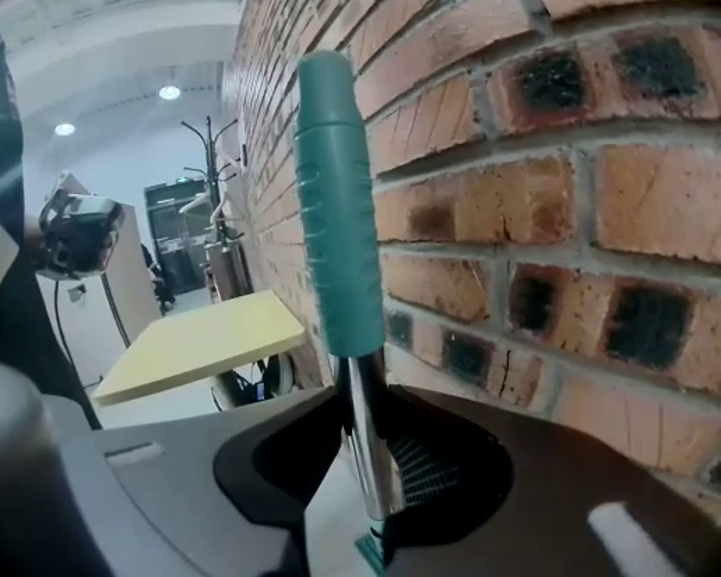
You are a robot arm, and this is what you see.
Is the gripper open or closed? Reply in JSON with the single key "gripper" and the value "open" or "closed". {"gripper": "closed"}
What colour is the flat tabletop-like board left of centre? Pale yellow
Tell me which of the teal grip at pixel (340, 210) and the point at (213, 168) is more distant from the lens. The point at (213, 168).
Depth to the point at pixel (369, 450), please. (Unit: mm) 97 millimetres.
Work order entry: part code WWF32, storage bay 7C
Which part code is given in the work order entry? The part code in the work order entry is WWF32.
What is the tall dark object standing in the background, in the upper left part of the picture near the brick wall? A coat rack
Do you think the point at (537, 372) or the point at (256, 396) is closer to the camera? The point at (537, 372).
